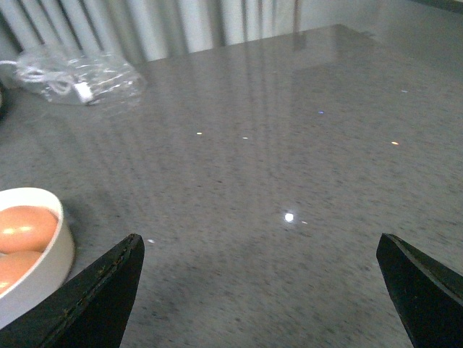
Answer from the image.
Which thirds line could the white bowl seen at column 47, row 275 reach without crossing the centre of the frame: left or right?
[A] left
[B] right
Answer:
A
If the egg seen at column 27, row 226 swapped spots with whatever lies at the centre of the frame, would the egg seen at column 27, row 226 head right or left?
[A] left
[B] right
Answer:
B
